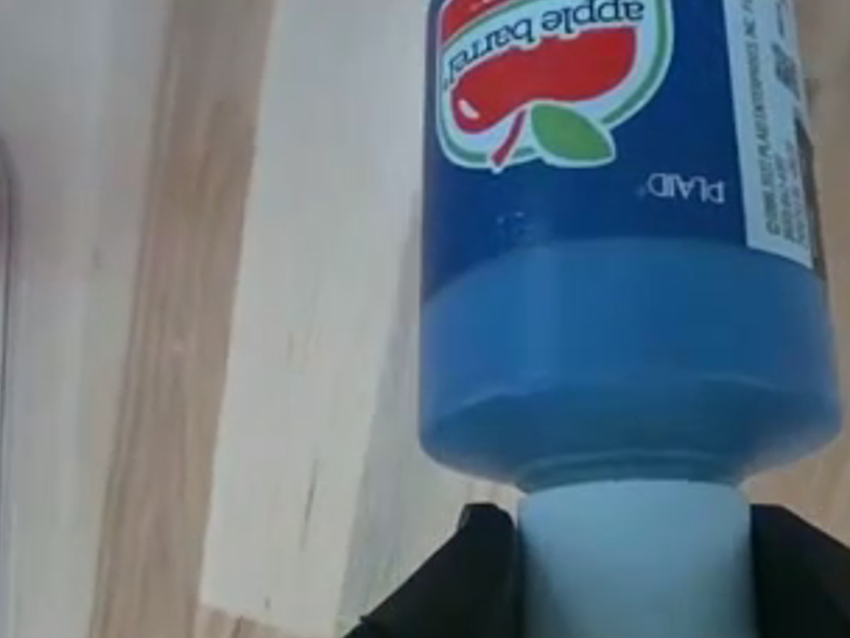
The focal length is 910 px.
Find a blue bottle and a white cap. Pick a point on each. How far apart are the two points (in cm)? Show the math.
Blue bottle: at (630, 381), depth: about 8.2 cm
White cap: at (638, 547), depth: about 8.8 cm
Gap across the image: about 1.6 cm
Depth gap = 8.8 - 8.2 = 0.6 cm
Total distance = sqrt(gap across the image^2 + depth gap^2) = sqrt(1.6^2 + 0.6^2) = 1.7 cm
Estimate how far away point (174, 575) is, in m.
0.267
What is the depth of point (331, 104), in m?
0.220
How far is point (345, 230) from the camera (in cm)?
22.9
